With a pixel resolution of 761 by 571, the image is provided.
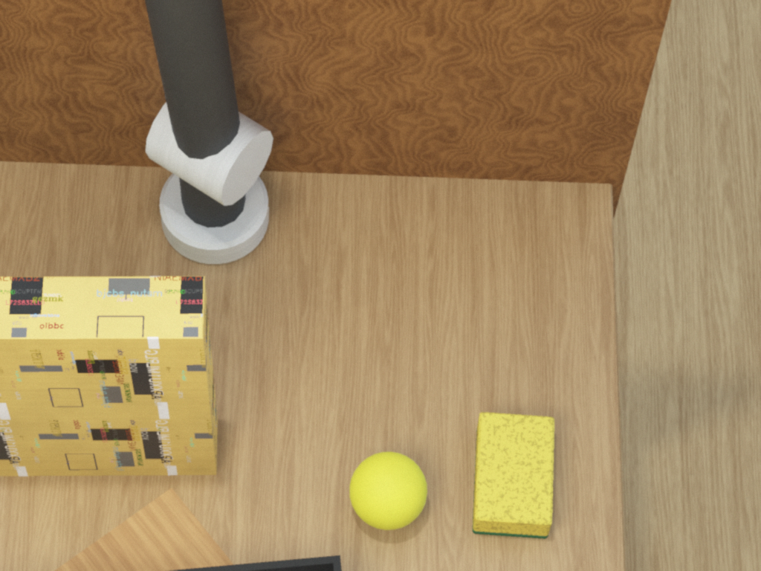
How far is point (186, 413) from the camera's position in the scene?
5.509 ft

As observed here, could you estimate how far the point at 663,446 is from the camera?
267.1 centimetres

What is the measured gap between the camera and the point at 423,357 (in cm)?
185.5

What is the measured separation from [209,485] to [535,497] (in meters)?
0.284

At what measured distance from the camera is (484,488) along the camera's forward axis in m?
1.758

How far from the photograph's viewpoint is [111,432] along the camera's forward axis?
170.9 centimetres

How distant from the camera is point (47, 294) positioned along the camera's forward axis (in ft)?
5.156

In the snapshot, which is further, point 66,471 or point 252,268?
point 252,268

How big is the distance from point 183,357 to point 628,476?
1.178m

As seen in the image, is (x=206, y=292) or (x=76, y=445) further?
(x=206, y=292)

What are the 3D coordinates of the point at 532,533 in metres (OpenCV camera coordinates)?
(0.131, 0.214, 1.765)

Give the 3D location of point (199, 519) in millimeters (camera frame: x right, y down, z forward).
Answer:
(-157, 202, 1774)

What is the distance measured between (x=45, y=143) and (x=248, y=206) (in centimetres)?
20.1

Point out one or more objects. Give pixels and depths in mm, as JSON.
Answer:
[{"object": "sponge", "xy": [513, 475], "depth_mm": 1765}]

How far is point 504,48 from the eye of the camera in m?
1.756

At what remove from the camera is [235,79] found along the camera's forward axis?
5.928 feet

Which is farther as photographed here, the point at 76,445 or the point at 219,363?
the point at 219,363
